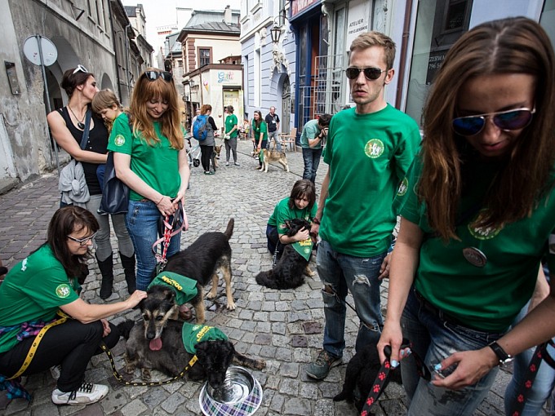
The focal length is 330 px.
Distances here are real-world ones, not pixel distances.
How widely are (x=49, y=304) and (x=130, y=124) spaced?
1.51 metres

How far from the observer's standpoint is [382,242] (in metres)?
2.18

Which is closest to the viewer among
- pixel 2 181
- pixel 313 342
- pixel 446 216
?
pixel 446 216

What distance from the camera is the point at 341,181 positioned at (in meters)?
2.19

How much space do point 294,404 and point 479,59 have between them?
2.52 m

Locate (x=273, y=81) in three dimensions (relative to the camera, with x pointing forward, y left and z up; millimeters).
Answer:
(19289, 209, 7484)

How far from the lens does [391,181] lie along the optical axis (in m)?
2.16

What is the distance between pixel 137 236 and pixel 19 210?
5.60 meters

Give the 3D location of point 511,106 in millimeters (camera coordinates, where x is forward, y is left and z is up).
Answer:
(945, -687, 299)

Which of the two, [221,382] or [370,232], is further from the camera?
[221,382]

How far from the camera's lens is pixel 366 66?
6.65ft

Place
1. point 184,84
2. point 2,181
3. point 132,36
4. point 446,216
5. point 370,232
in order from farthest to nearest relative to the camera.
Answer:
point 184,84 > point 132,36 > point 2,181 > point 370,232 > point 446,216

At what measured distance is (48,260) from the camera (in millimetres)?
2320

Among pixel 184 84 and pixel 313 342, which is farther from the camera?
pixel 184 84

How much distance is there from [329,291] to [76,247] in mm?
1914

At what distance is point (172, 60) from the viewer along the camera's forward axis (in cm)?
5538

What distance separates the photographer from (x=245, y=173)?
1182 centimetres

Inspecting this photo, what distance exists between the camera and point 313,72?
49.8ft

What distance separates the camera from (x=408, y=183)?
4.84ft

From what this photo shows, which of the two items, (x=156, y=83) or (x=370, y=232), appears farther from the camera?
(x=156, y=83)

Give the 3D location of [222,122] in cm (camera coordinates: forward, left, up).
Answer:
(3194, 534, 830)

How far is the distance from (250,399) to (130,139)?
2.31 meters

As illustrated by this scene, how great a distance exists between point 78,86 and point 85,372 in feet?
9.07
